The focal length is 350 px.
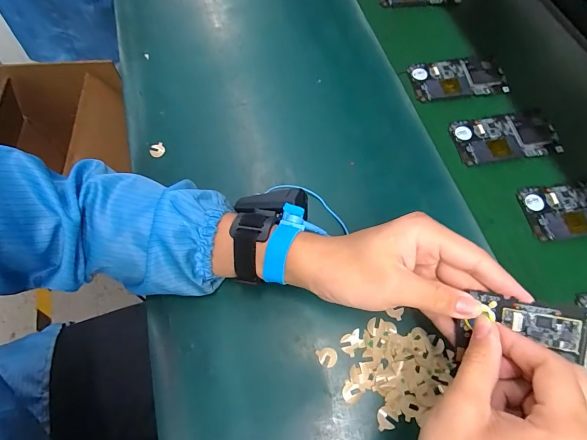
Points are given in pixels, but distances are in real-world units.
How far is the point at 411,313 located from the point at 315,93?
0.982 ft

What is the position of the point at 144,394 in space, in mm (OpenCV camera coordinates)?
(-208, 243, 485)

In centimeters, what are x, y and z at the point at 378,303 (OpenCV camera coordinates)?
(6.0, 5.9, 24.6)

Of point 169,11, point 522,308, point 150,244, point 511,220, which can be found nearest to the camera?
point 522,308

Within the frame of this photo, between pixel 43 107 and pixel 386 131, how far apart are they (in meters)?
0.933

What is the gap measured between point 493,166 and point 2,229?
1.595ft

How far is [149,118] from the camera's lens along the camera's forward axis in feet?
1.487

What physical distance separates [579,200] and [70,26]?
1.310 m

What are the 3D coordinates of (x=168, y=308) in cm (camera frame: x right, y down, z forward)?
(-12.7, 9.1, 35.5)

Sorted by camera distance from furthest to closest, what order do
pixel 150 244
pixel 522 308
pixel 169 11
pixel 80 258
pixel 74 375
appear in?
pixel 169 11
pixel 74 375
pixel 80 258
pixel 150 244
pixel 522 308

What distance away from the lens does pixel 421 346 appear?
0.328m

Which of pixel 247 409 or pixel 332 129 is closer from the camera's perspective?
pixel 247 409

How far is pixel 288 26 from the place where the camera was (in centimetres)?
50.4

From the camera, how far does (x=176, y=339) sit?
34.3 centimetres

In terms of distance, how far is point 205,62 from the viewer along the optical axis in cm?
49.6

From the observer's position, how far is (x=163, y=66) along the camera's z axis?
19.39 inches

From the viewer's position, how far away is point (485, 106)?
1.464 ft

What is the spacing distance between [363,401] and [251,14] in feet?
1.734

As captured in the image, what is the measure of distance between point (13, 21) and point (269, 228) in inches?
47.94

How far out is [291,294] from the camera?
35.4cm

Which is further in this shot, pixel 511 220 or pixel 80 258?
pixel 511 220

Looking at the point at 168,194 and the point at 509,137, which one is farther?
the point at 509,137

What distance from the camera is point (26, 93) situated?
2.889 feet
